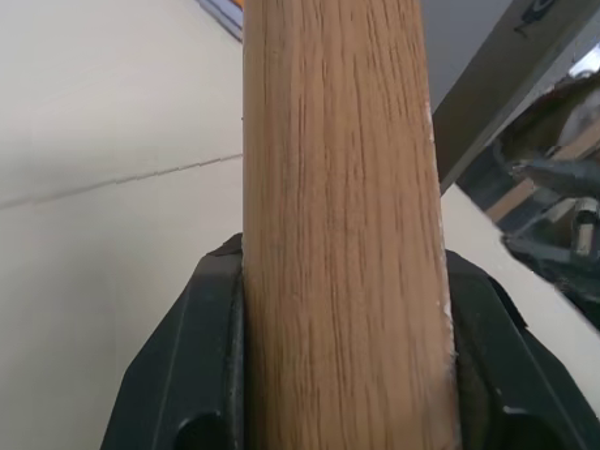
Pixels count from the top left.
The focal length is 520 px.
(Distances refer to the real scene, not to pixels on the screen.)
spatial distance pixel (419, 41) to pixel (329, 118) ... 22mm
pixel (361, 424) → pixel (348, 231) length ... 25mm
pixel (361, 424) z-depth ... 64mm
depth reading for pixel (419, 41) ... 86mm
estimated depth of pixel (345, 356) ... 67mm
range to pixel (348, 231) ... 72mm
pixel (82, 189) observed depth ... 262mm
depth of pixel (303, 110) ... 79mm
